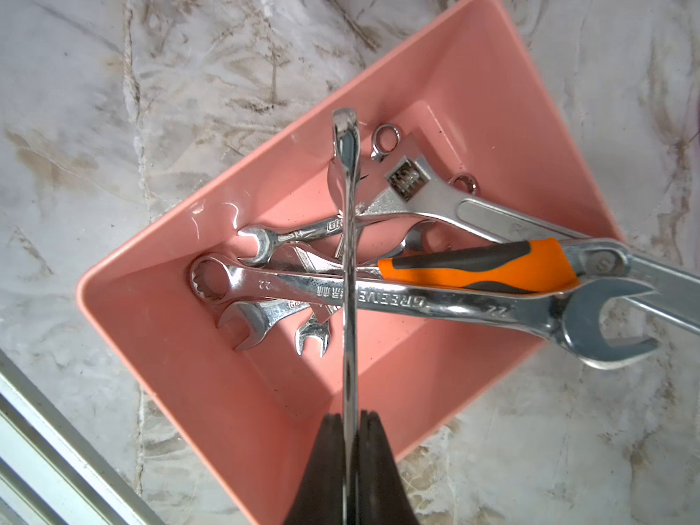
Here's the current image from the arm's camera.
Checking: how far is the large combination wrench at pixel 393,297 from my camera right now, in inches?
About 6.7 in.
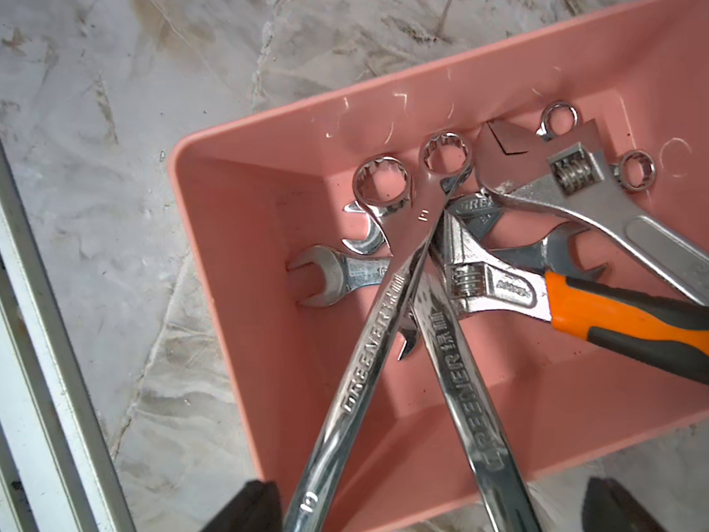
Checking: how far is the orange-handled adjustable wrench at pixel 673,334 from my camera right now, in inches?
About 6.0 in.
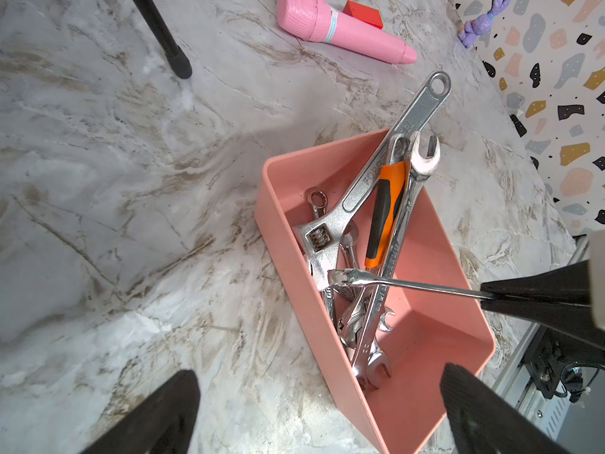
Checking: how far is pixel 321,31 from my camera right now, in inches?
About 12.7 in.
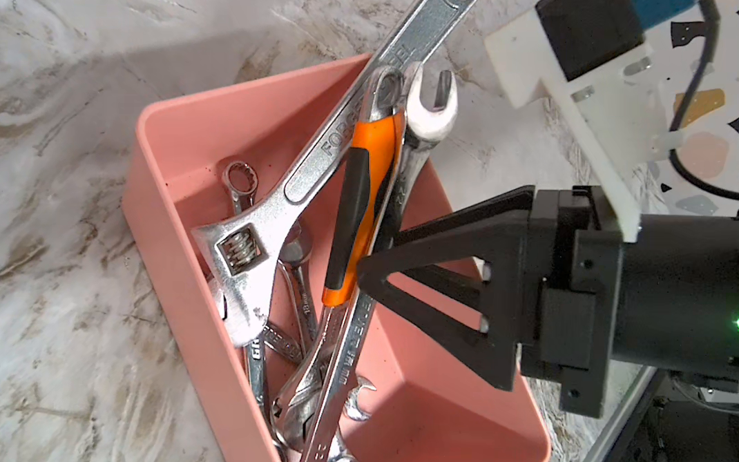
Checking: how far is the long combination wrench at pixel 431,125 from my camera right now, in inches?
About 9.6 in.
